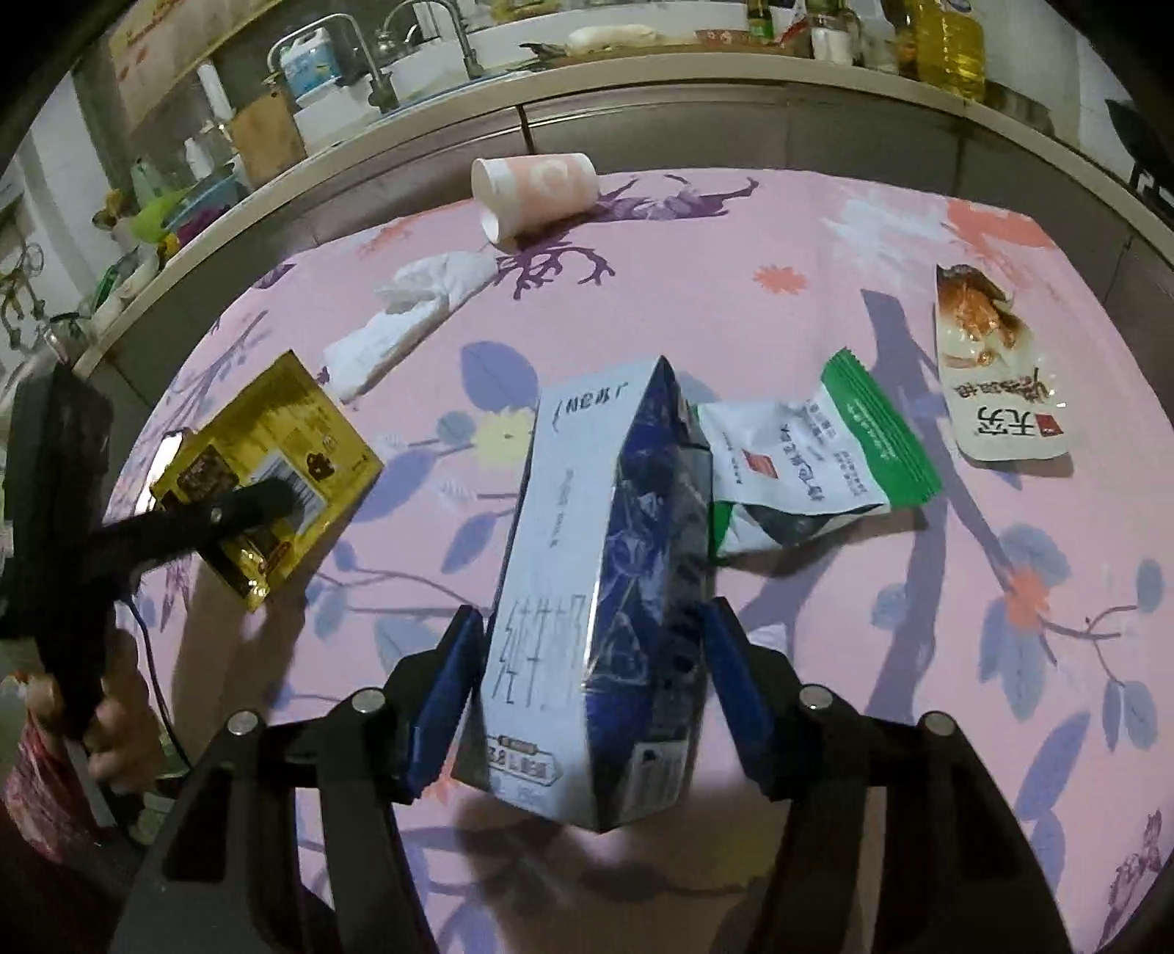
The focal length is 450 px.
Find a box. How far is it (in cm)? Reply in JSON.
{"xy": [580, 726], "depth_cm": 7.3}
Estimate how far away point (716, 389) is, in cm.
16.7
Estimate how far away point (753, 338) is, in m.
0.179
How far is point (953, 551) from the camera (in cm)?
11.3
